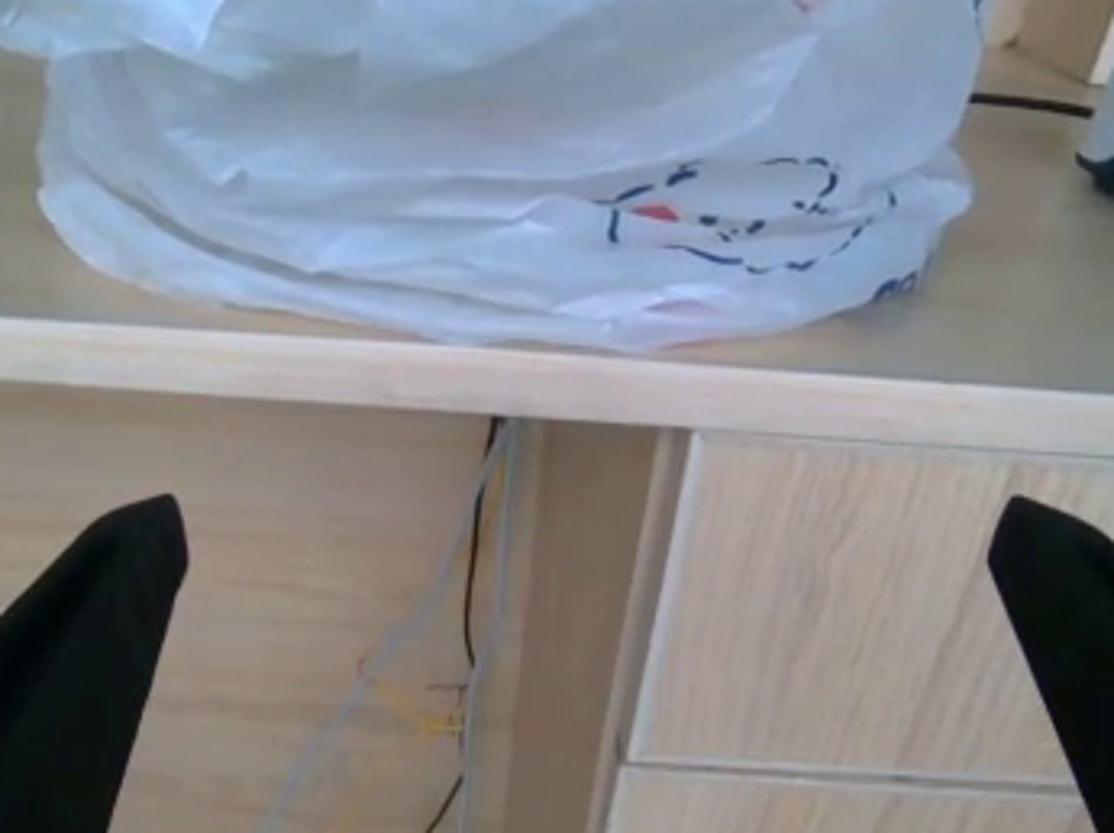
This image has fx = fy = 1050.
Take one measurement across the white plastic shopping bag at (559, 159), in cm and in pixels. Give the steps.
Actual size ≈ 25.9 cm
Edges: (40, 159), (957, 159)
Size in the image = 957 - 40 = 917 px
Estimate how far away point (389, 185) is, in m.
0.24
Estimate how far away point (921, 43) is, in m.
0.26
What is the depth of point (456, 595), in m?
0.87
